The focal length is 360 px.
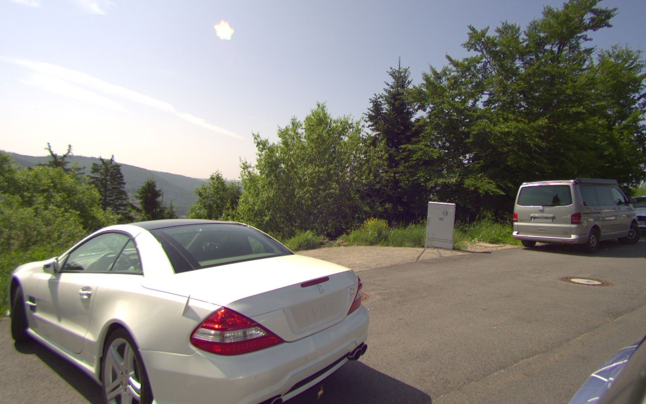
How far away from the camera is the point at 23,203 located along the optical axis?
41.1ft

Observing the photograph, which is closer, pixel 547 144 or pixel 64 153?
pixel 547 144

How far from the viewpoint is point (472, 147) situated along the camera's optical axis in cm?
1811

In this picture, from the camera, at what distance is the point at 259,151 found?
53.9ft

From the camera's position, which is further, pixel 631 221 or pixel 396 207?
pixel 396 207

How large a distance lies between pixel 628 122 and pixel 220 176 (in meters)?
26.7

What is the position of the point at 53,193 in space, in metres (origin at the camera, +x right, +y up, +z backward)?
(-10.41, 0.31, -13.68)

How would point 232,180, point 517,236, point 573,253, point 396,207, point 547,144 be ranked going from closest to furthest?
point 573,253 → point 517,236 → point 547,144 → point 396,207 → point 232,180

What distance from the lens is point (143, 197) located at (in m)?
32.2

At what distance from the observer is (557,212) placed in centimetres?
1001

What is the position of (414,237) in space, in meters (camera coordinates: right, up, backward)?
(2.81, -1.06, -11.22)

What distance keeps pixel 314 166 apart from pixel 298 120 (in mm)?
2640

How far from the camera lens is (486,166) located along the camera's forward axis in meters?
18.0

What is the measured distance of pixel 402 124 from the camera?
17.9m

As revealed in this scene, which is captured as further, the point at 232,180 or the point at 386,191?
the point at 232,180

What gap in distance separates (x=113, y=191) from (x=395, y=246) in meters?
54.4

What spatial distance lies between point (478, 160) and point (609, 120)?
274 inches

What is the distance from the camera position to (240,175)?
1661cm

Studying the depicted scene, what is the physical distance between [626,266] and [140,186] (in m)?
34.2

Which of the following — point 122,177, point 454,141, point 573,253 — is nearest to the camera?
point 573,253

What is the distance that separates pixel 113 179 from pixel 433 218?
56.4m

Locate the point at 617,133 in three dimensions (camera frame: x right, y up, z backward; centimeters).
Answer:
(1499, 337, -1875)

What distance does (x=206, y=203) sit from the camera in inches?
1099
